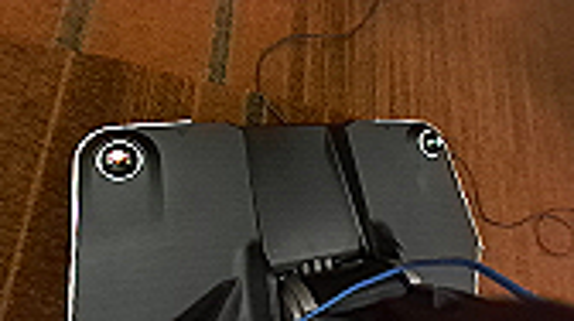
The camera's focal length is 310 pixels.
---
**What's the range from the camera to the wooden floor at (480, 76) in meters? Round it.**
1.06m.

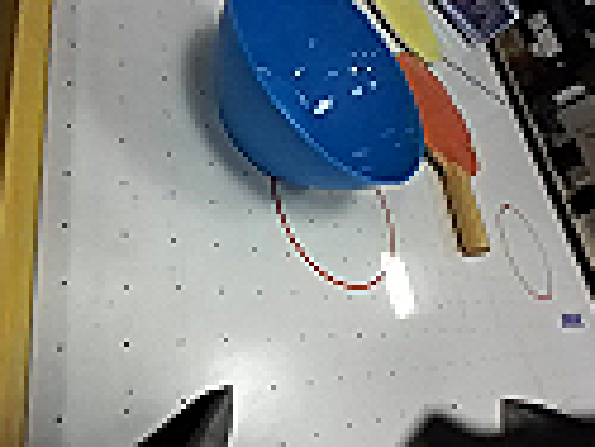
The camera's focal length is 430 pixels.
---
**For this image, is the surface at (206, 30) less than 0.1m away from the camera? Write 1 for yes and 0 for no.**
0

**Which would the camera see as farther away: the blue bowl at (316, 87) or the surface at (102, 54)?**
The blue bowl at (316, 87).

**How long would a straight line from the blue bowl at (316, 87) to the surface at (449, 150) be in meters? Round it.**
0.22m.

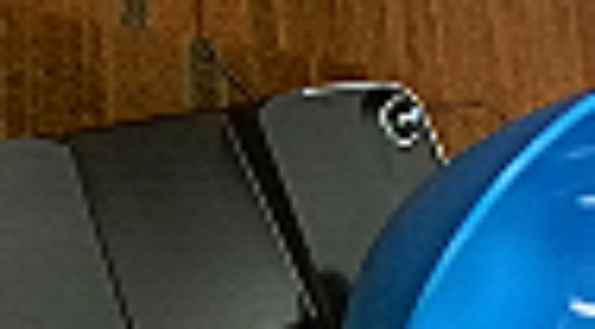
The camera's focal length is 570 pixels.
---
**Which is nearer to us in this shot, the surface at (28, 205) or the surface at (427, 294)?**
The surface at (427, 294).

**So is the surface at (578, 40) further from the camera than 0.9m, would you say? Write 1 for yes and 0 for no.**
1

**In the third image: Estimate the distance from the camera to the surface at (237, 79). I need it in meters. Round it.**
0.90m.

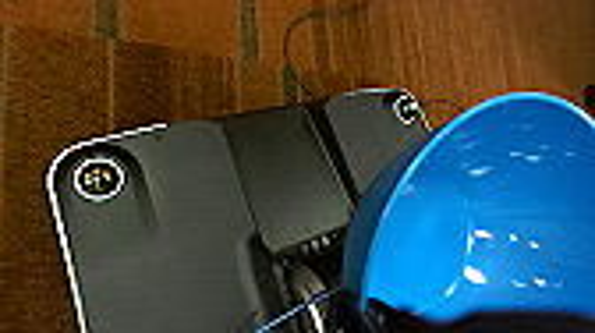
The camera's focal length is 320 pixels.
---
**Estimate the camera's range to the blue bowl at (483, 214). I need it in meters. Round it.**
0.20m.

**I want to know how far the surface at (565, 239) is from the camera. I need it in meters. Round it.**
0.18m.

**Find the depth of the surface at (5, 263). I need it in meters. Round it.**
0.53m.

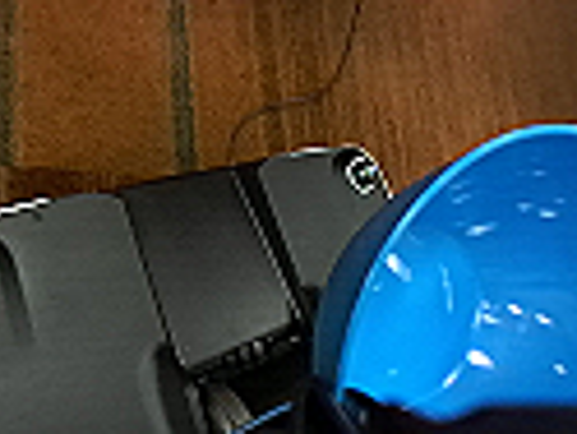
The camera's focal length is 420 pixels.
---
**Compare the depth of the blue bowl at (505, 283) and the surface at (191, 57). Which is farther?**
The surface at (191, 57).

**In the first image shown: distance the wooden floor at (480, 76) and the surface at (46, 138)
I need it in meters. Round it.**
1.25m.

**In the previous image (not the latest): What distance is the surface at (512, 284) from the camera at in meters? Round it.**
0.19m.

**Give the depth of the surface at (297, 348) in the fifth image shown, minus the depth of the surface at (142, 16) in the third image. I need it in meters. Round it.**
-0.36m.

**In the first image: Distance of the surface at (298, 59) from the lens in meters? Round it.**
0.89m.

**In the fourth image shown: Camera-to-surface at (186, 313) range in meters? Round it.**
0.40m.

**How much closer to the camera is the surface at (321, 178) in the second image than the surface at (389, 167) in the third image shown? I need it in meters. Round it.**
0.40m.

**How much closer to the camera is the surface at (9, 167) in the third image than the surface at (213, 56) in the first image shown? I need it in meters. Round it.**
0.36m.

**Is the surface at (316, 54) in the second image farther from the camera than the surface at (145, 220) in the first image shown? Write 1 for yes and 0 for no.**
0

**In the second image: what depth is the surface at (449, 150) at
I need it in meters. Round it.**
0.48m.

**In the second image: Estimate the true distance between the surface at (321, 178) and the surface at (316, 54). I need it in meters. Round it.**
0.13m.

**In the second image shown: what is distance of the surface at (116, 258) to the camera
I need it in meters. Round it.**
0.20m.

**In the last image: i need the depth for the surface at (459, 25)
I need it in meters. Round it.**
1.47m.

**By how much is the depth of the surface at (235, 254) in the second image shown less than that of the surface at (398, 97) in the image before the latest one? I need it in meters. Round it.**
0.39m.

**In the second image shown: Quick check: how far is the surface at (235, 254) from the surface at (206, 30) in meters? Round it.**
0.16m.

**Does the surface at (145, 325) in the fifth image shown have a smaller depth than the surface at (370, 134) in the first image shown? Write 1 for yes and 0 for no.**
1

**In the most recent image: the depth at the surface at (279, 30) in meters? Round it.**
1.02m.

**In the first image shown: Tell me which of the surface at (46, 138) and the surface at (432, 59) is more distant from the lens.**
The surface at (432, 59).

